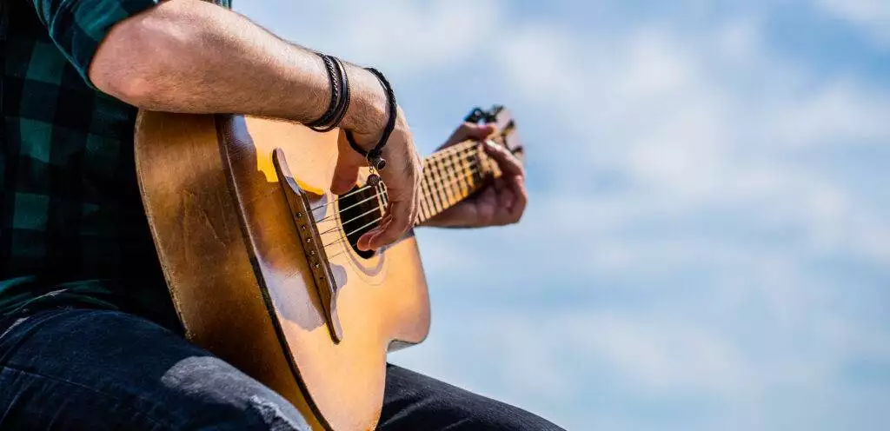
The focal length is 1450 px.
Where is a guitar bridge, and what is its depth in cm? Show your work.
Location: (309, 244)
Edges: (278, 148), (342, 338)
Size in the image = sqrt((342 - 278)**2 + (338 - 148)**2) = 200 px
True size ~ 15.5 cm
Depth = focal length * true size / size in the image = 1450 * 15.5 / 200 = 112.4 cm
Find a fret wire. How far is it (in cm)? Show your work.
Location: (435, 189)
Edges: (433, 157), (440, 212)
Size in the image = sqrt((440 - 433)**2 + (212 - 157)**2) = 55 px
True size ~ 5.8 cm
Depth = focal length * true size / size in the image = 1450 * 5.8 / 55 = 152.9 cm
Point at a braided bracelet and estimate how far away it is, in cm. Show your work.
Location: (387, 131)
Edges: (368, 181), (385, 76)
Size in the image = sqrt((385 - 368)**2 + (181 - 76)**2) = 106 px
True size ~ 8.6 cm
Depth = focal length * true size / size in the image = 1450 * 8.6 / 106 = 117.6 cm
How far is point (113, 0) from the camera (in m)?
0.989
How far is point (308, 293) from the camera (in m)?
1.105
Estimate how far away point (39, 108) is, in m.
1.098
